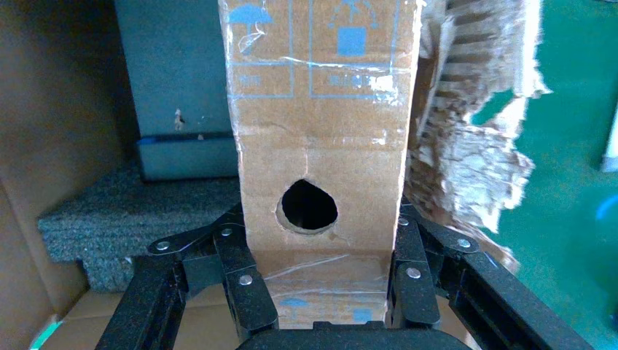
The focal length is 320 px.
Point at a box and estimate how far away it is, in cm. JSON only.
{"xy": [323, 54], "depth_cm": 8.2}
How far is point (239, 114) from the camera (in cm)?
8.8
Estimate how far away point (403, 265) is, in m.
0.096
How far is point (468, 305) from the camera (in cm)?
9.8
